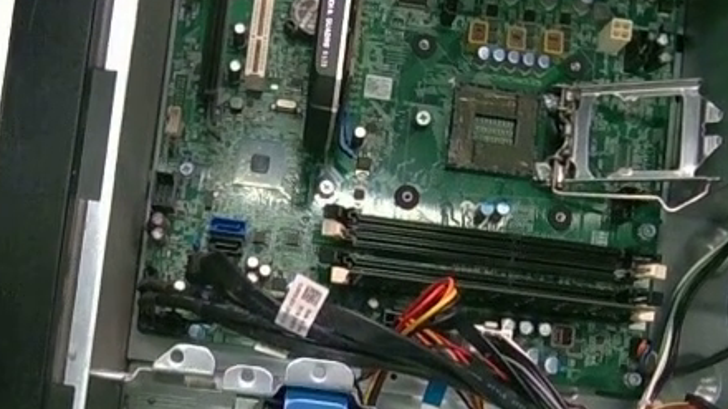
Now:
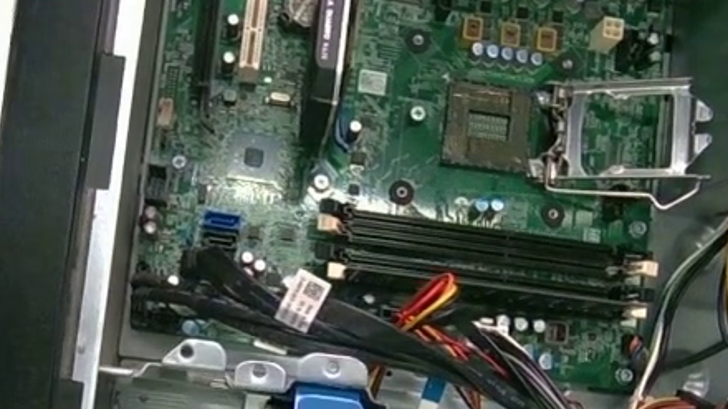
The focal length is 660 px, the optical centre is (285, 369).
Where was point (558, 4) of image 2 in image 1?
[565, 6]
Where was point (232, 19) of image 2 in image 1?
[238, 27]
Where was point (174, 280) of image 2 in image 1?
[180, 285]
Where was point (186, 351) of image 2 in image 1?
[176, 356]
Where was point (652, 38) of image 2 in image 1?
[662, 39]
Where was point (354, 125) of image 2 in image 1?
[359, 130]
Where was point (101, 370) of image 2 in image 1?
[93, 374]
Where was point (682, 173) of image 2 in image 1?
[691, 174]
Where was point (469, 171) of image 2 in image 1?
[474, 175]
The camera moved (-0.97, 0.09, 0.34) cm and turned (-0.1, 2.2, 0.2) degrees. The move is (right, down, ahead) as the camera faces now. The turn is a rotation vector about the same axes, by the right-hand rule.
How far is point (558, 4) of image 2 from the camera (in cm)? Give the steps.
Same point in image 1: (565, 6)
Lens distortion: small
With the camera's turn undone = (565, 6) rotated by (0.1, -2.2, -0.2) degrees = (535, 9)
Shift in x = 535 - 558 = -23 px
Pixels from centre = 535 - 285 = 250 px
Depth = (focal length * move right - pixels from centre * move ahead) / shift = (660 * (-0.97) - 250 * 0.34) / (-23) = (-640.2 - 85) / (-23) = -725.2 / (-23) = 31.5 cm
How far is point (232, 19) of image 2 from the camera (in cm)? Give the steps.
Same point in image 1: (238, 27)
Lens distortion: small
With the camera's turn undone = (238, 27) rotated by (0.1, -2.2, -0.2) degrees = (211, 25)
Shift in x = 211 - 232 = -21 px
Pixels from centre = 211 - 285 = -74 px
Depth = (focal length * move right - pixels from centre * move ahead) / shift = (660 * (-0.97) - (-74) * 0.34) / (-21) = (-640.2 - (-25.16)) / (-21) = -615.04 / (-21) = 29.3 cm
